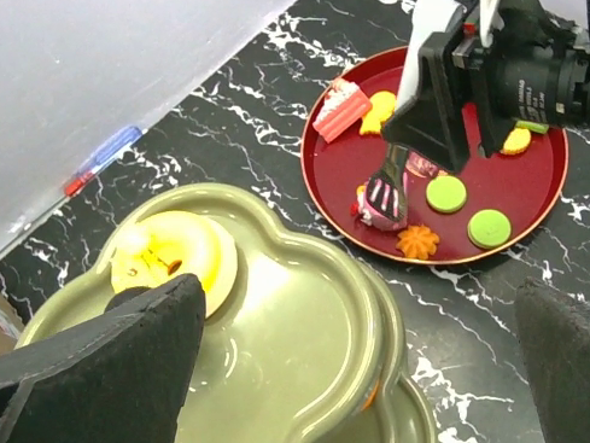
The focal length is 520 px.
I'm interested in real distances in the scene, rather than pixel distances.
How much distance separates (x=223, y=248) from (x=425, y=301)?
0.969 feet

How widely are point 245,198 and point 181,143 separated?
0.394 metres

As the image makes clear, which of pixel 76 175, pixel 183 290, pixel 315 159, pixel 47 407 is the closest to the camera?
pixel 47 407

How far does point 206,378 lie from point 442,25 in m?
0.241

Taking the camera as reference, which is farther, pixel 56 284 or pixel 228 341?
pixel 56 284

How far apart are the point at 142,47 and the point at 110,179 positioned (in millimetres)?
166

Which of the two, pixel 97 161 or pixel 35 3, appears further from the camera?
pixel 97 161

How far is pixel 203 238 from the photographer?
0.296 metres

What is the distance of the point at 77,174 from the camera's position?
69.4cm

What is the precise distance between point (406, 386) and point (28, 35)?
52.0cm

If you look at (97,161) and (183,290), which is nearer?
(183,290)

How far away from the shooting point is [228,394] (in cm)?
28.2

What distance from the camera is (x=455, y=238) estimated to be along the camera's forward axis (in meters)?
0.545

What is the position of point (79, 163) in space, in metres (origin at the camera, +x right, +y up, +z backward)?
(-0.268, 0.073, -0.695)

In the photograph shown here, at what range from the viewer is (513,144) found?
57.1cm

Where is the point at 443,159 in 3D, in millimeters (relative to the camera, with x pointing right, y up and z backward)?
(106, 44, -361)

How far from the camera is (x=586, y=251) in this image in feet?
1.682

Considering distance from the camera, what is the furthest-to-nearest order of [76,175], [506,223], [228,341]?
[76,175], [506,223], [228,341]

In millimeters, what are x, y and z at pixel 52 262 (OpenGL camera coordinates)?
(-277, -47, -642)

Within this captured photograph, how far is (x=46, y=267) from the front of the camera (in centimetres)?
64.2

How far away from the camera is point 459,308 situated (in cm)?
51.6

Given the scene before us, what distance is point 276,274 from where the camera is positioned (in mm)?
304

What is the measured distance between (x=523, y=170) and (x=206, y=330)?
42.4cm
